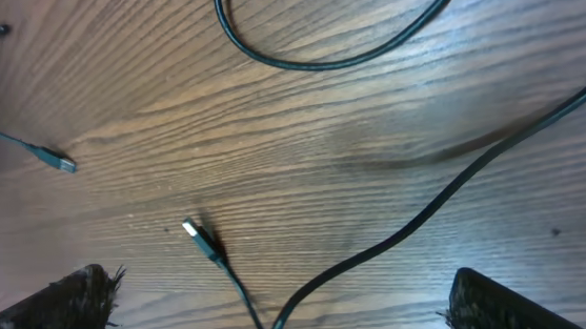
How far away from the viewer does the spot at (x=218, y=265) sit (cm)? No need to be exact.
Around 27 cm.
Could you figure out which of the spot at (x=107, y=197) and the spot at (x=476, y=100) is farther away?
the spot at (x=107, y=197)
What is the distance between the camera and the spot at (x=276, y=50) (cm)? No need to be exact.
Roughly 21 cm from the viewpoint.
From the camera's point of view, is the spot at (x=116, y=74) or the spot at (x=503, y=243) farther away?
The spot at (x=116, y=74), it's more distant.
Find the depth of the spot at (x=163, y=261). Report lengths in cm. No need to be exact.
I'd say 31 cm.
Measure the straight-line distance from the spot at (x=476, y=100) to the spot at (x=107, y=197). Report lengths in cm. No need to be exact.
31 cm or so.
